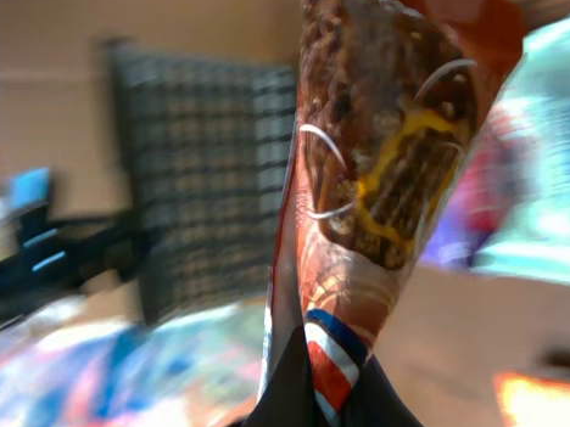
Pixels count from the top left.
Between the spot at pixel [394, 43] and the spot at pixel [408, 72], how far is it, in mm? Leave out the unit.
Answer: 6
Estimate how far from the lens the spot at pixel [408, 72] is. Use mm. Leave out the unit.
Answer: 68
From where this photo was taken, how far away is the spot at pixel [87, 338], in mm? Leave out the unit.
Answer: 1038
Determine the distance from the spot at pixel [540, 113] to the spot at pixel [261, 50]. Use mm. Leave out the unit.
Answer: 737
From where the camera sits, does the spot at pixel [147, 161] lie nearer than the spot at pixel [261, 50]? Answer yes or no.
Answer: yes
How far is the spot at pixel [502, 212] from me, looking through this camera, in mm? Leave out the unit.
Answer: 184
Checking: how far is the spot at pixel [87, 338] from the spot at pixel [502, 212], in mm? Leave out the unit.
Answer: 1092
